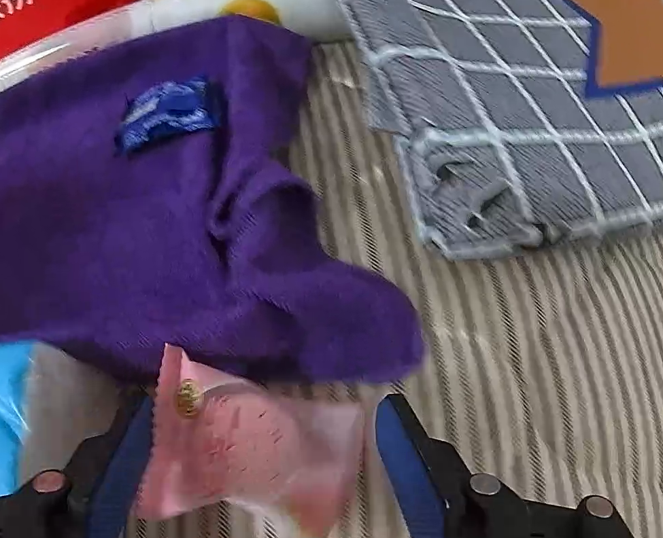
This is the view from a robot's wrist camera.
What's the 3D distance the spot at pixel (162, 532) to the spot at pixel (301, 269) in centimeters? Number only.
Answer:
10.3
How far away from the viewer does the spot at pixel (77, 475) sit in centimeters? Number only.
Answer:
5.8
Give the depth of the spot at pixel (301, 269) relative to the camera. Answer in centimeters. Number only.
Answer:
13.2
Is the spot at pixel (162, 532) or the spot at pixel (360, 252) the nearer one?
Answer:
spot at pixel (162, 532)
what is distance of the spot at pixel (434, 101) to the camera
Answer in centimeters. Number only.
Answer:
14.8
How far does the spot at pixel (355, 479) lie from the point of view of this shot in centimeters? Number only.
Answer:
12.5
